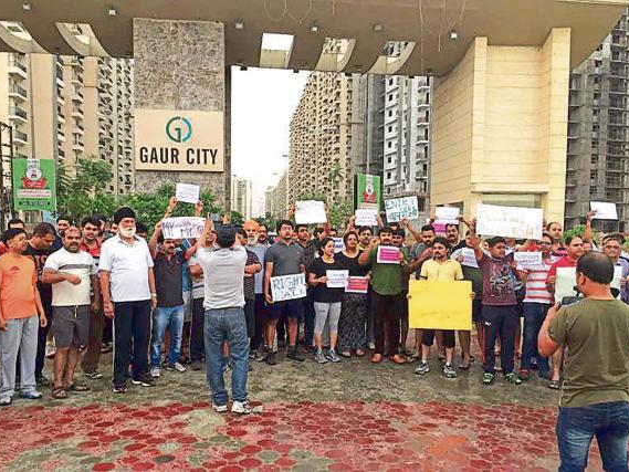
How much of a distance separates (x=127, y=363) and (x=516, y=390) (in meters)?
4.00

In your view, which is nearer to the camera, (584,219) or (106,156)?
(584,219)

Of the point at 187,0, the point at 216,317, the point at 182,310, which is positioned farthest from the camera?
the point at 187,0

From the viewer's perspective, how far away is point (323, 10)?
12.8m

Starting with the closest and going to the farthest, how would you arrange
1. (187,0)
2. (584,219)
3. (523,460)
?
1. (523,460)
2. (187,0)
3. (584,219)

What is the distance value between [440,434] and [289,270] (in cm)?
273

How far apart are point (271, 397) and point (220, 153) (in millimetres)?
9926

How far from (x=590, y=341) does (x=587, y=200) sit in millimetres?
60899

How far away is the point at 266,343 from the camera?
21.3 feet

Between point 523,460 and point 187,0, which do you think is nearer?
point 523,460

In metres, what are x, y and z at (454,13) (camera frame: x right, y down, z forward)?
(3.52, -5.57, 12.99)

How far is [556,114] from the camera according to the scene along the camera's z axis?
14.1m

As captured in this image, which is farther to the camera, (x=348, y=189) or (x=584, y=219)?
(x=348, y=189)

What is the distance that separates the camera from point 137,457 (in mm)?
3784

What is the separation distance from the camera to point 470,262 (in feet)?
19.9

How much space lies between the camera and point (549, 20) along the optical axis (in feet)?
44.2

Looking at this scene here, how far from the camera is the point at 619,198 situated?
58.4 metres

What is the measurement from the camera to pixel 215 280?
4544 mm

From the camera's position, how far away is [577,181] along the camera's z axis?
56886 mm

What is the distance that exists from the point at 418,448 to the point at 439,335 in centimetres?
278

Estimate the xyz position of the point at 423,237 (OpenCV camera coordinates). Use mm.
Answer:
(1384, 14, 6550)

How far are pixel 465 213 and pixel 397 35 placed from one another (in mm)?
5209

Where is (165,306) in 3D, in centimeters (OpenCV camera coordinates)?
(-161, 76, 564)
